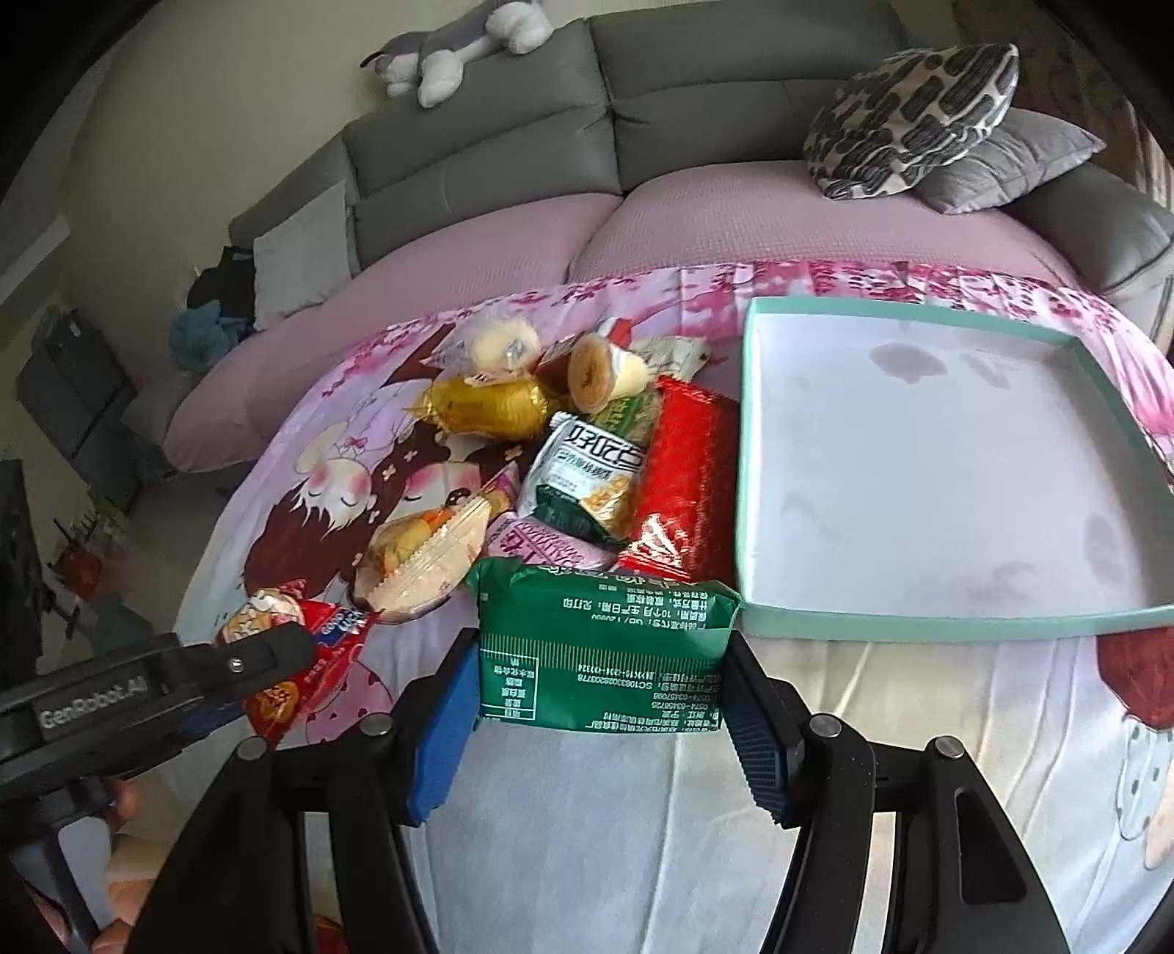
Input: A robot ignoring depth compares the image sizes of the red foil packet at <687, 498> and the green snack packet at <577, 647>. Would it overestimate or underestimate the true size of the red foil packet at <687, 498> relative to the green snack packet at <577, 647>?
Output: underestimate
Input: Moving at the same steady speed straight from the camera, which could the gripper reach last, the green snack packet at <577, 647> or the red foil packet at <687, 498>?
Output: the red foil packet
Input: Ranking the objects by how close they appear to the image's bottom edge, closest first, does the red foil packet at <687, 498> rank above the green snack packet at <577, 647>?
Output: no
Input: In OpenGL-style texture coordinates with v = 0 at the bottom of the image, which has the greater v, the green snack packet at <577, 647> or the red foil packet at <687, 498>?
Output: the red foil packet
